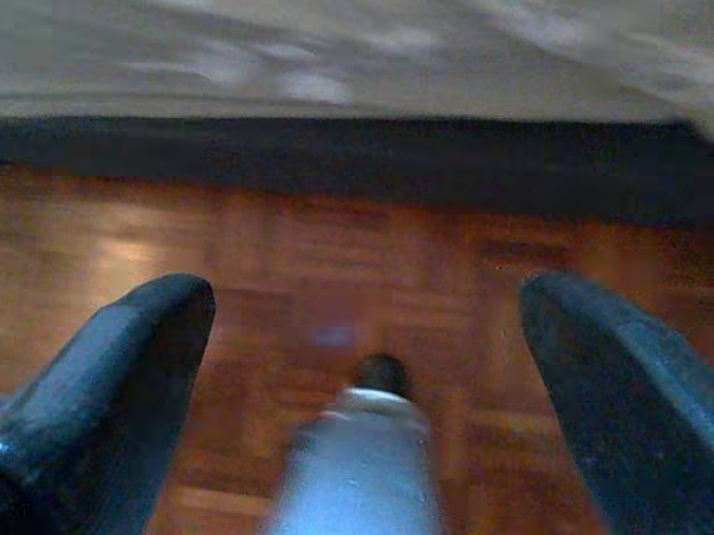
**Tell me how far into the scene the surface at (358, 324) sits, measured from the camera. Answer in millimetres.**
Approx. 646 mm

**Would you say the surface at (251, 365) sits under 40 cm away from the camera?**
No

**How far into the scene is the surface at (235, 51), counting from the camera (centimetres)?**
Approx. 29.8 cm

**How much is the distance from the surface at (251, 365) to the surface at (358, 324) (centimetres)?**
Approx. 16.2 cm

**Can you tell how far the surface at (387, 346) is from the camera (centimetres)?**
Approx. 64.2 cm

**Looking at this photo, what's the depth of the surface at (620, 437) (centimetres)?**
Approx. 7.1 cm

